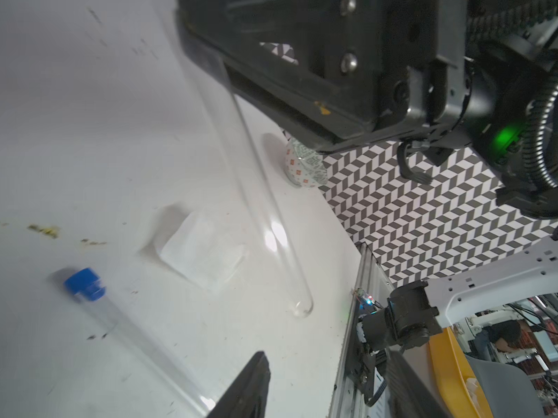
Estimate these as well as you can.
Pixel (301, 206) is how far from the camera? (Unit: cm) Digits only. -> 50.1
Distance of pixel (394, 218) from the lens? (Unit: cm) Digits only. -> 61.2
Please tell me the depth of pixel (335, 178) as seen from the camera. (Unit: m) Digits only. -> 0.655
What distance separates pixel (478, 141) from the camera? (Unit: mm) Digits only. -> 163
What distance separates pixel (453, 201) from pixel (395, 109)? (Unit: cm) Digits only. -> 59.5
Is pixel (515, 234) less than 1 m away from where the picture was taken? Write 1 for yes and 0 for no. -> 1
